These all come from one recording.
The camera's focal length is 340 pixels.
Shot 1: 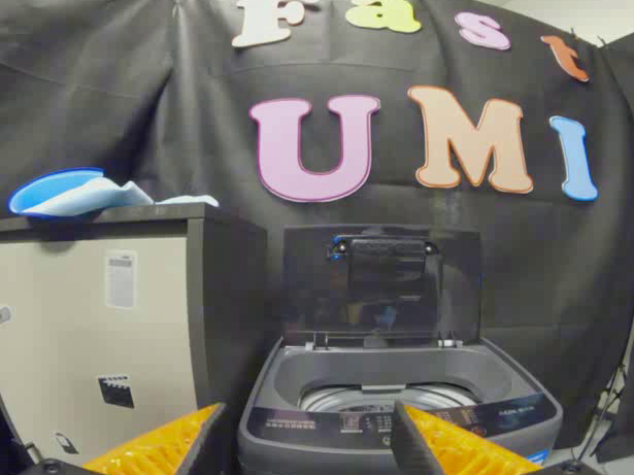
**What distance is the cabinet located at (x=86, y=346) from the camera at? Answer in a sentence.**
The depth is 259 mm.

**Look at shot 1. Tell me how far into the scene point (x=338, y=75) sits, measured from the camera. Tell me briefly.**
Roughly 770 mm.

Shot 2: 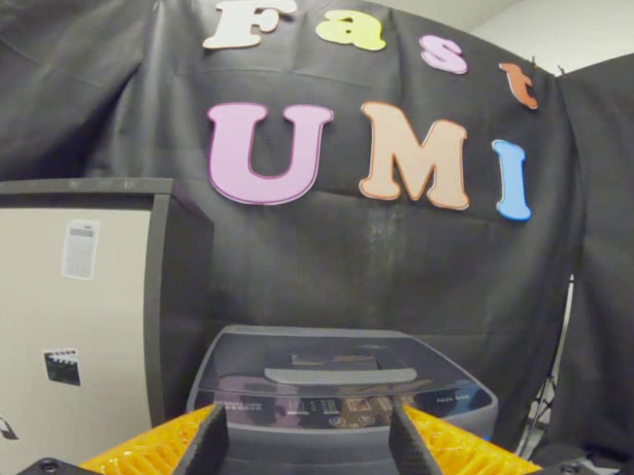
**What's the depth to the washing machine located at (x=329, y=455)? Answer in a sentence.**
It's about 236 mm away.

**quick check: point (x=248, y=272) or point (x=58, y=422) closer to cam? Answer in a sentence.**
That's point (x=58, y=422).

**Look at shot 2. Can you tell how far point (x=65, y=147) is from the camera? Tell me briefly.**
583 mm.

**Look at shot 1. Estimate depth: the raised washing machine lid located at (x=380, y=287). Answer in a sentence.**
It's roughly 546 mm from the lens.

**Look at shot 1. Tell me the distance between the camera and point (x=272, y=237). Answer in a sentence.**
Its depth is about 763 mm.

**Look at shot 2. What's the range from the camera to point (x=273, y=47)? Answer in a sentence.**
It's 821 mm away.

